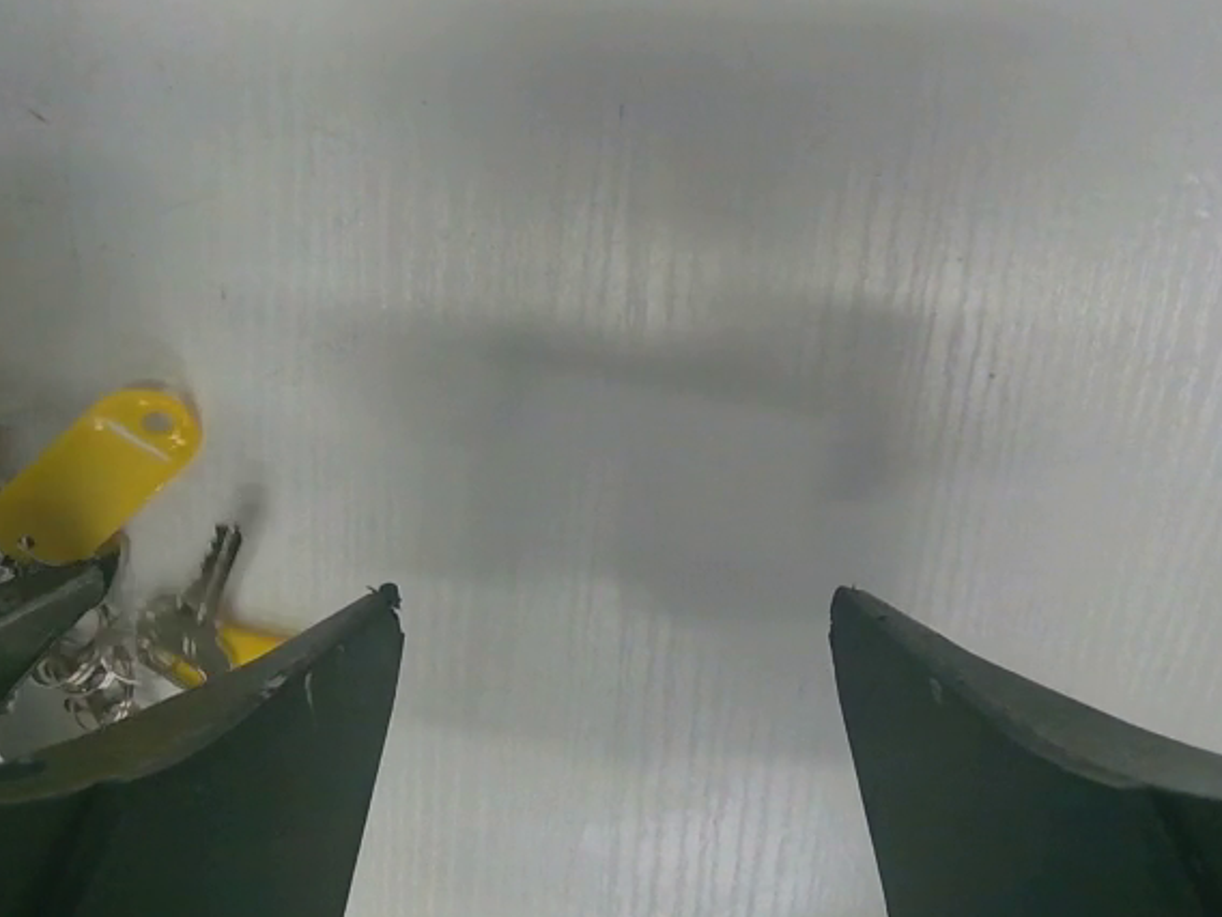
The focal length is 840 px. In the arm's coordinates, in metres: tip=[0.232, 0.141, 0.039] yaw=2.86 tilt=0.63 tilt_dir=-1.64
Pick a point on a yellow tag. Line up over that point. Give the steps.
Yellow tag: at (134, 440)
Where the gripper would land: (636, 559)
Error right in the image ≈ -0.102 m
Error up in the image ≈ 0.026 m
Image right, in the arm's axes = (cos(yaw), sin(yaw)) = (cos(2.86), sin(2.86)) = (-0.961, 0.278)
Image up, in the arm's axes = (-sin(yaw), cos(yaw)) = (-0.278, -0.961)
Move = error right × image right + error up × image up = -0.102 × (-0.961, 0.278) + 0.026 × (-0.278, -0.961) = (0.091, -0.053) m
Target = tip + move = (0.232, 0.141) + (0.091, -0.053) = (0.323, 0.088) m
Length of the move = √(0.091² + (-0.053)²) = 0.105 m
Lined up before the move (within 0.02 m)? 0.105 ≥ 0.02, so no
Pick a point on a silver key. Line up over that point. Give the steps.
Silver key: at (177, 627)
Where the gripper would land: (636, 559)
Error right in the image ≈ -0.106 m
Error up in the image ≈ -0.020 m
Image right, in the arm's axes = (cos(yaw), sin(yaw)) = (cos(2.86), sin(2.86)) = (-0.961, 0.278)
Image up, in the arm's axes = (-sin(yaw), cos(yaw)) = (-0.278, -0.961)
Move = error right × image right + error up × image up = -0.106 × (-0.961, 0.278) + (-0.020) × (-0.278, -0.961) = (0.107, -0.010) m
Target = tip + move = (0.232, 0.141) + (0.107, -0.010) = (0.339, 0.131) m
Length of the move = √(0.107² + (-0.010)²) = 0.107 m
Lined up before the move (within 0.02 m)? 0.107 ≥ 0.02, so no
